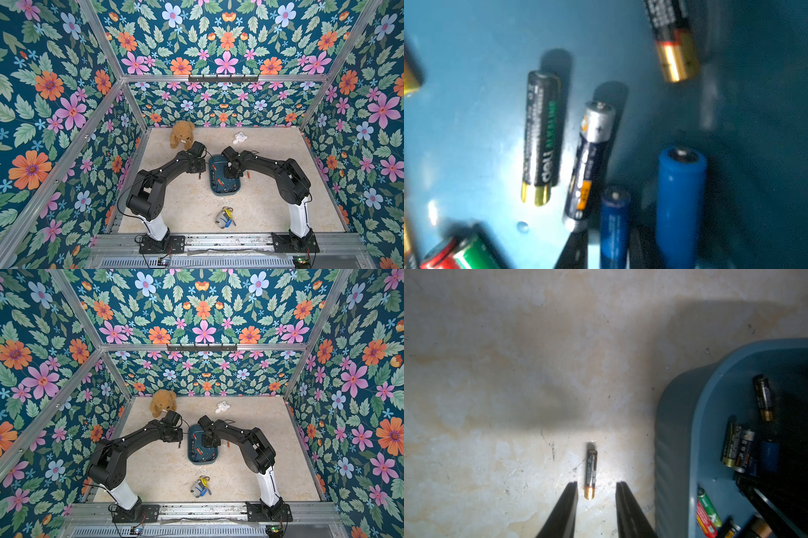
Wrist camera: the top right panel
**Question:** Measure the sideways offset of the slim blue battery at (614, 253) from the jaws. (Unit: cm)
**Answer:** The side-to-side move that centers the gripper on the slim blue battery at (614, 253) is 0.6 cm right.

